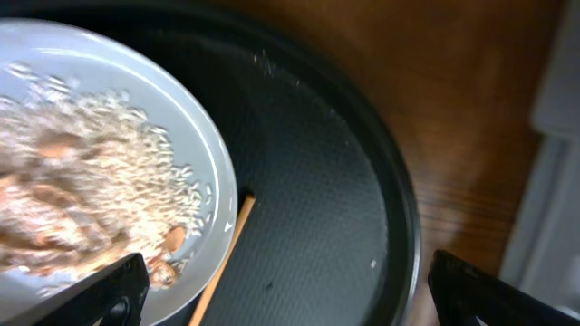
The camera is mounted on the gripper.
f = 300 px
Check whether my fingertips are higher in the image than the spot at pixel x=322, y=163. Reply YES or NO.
NO.

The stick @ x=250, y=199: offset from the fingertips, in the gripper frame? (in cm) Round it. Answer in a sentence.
Using the gripper's own axes, the move from the fingertips to the stick @ x=250, y=199 is 3 cm left, 4 cm down and 10 cm forward.

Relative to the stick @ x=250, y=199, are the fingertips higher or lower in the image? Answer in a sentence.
In the image, the fingertips appear lower than the stick @ x=250, y=199.

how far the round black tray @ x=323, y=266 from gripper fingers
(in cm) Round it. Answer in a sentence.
The gap from the gripper tips to the round black tray @ x=323, y=266 is around 14 cm.

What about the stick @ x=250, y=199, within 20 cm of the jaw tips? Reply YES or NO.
YES.

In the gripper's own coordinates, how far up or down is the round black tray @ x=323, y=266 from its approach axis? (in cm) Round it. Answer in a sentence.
The gripper's vertical error to the round black tray @ x=323, y=266, expressed in its own frame, is 10 cm down.

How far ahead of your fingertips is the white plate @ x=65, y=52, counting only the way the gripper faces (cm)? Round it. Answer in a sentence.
The white plate @ x=65, y=52 lies ahead of the gripper tips, along the gripper axis, by 10 cm.

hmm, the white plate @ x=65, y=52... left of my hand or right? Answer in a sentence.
The white plate @ x=65, y=52 is positioned to the gripper's left.

